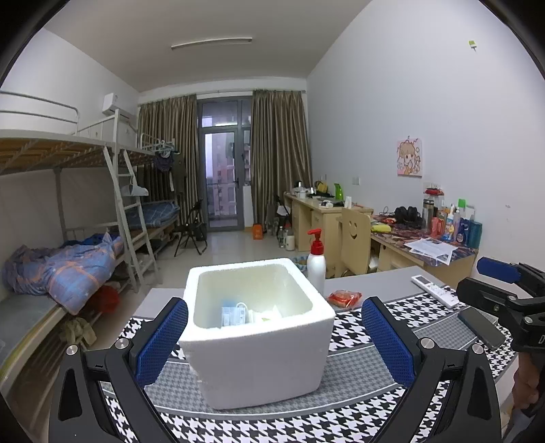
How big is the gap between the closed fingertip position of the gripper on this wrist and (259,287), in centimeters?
22.1

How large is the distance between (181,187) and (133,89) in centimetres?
235.2

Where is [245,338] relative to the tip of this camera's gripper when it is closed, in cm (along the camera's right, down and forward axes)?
(-2.8, 6.2, 5.3)

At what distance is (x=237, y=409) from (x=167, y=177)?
153.67 inches

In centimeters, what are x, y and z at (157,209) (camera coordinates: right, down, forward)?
(-190.3, -45.9, 302.5)

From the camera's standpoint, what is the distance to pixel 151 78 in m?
2.453

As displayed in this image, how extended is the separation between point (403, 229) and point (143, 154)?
280.1 centimetres

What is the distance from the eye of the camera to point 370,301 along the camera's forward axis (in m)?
0.097

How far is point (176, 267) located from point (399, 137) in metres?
2.744

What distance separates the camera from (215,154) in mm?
3621

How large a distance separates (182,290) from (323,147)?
10.266ft

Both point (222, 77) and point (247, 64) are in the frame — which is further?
point (222, 77)

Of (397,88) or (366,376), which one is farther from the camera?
(397,88)

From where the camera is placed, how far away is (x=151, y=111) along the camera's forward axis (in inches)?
117.51

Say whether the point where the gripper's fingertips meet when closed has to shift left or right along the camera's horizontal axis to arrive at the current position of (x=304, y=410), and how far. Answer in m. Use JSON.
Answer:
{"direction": "right", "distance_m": 0.043}

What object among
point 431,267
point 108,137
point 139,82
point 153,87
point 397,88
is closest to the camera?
point 431,267

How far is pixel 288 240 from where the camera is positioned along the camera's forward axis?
291.0 centimetres

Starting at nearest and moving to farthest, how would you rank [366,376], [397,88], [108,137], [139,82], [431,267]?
[366,376]
[431,267]
[397,88]
[108,137]
[139,82]

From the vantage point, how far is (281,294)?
0.343 meters

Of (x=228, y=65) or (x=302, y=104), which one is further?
(x=302, y=104)

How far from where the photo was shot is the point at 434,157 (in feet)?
3.434

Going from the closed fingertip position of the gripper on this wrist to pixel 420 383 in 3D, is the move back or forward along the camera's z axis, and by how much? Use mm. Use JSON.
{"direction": "back", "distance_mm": 87}

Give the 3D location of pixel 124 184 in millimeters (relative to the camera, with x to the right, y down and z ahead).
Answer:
(-1444, -505, 1601)

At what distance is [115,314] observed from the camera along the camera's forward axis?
138.4 centimetres

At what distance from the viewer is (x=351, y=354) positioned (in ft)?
1.058

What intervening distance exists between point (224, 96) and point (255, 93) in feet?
1.932

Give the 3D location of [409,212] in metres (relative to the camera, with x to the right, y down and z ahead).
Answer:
(0.923, -0.167, 1.214)
